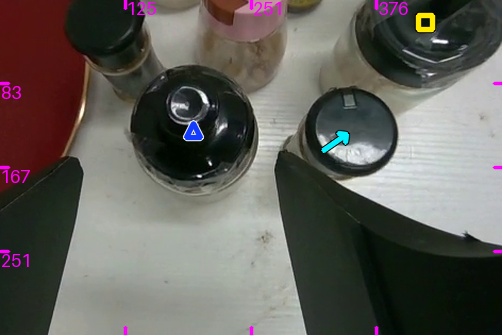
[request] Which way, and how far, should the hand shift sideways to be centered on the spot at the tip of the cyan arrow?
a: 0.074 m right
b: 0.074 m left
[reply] a
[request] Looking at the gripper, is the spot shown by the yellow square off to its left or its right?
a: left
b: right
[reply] b
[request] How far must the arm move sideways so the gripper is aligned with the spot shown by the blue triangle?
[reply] 0.006 m right
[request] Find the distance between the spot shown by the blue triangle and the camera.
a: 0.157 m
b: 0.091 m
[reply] a
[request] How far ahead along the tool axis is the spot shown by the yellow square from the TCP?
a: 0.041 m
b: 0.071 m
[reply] b
